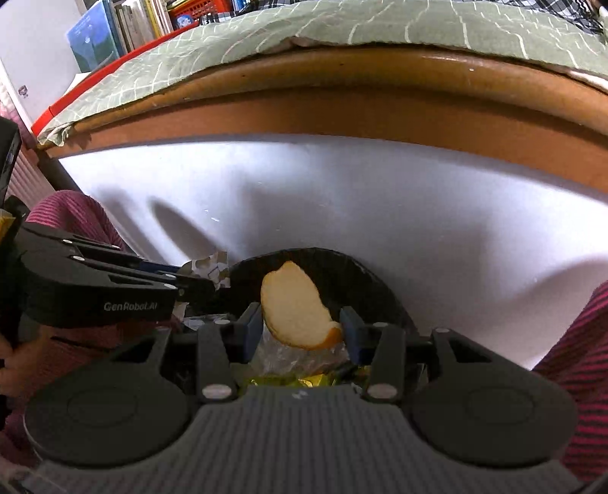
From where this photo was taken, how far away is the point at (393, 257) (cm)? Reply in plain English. The camera sees the point at (393, 257) at a depth of 30.3 cm.
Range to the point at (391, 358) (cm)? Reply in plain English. The camera sees the point at (391, 358) at a depth of 7.0 cm.
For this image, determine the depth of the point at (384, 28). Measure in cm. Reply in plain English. The distance from the camera to the point at (384, 28) is 11.2 cm.
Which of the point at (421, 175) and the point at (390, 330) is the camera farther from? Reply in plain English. Of the two, the point at (421, 175) and the point at (390, 330), the farther is the point at (421, 175).
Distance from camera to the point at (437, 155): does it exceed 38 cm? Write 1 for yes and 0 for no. 0
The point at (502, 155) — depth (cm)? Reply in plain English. The z-distance from the camera to the point at (502, 155) is 13.6 cm.
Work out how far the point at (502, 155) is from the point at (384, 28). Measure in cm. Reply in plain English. The segment joining the point at (502, 155) and the point at (384, 28) has a length of 10.2 cm.
